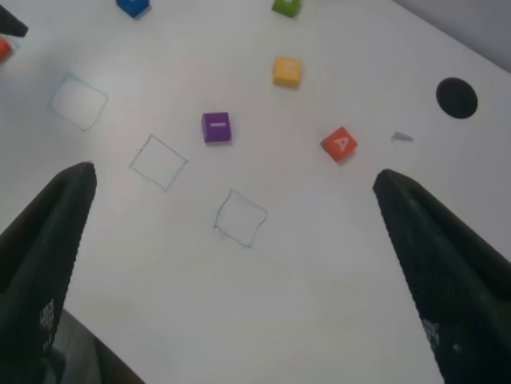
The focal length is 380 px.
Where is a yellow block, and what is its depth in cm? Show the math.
Pixel: (287, 67)
Opposite edges: (286, 56), (286, 86)
Apparent span = 86 - 56 = 30 px
Physical span ~ 3.6 cm
Distance = focal length * physical span / apparent span = 380 * 3.6 / 30 = 45.6 cm
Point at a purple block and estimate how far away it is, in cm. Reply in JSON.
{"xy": [216, 127], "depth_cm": 43.1}
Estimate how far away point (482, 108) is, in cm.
49.9
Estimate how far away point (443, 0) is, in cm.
48.9
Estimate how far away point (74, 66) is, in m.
0.445
